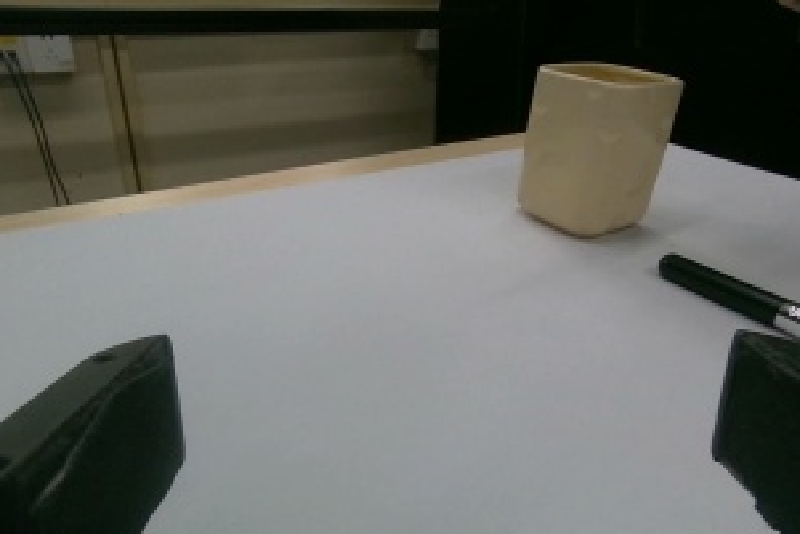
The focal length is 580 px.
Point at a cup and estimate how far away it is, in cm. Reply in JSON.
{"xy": [604, 104], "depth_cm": 37.0}
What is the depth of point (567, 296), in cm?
34.9
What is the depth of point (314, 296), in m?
0.332
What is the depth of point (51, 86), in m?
1.228
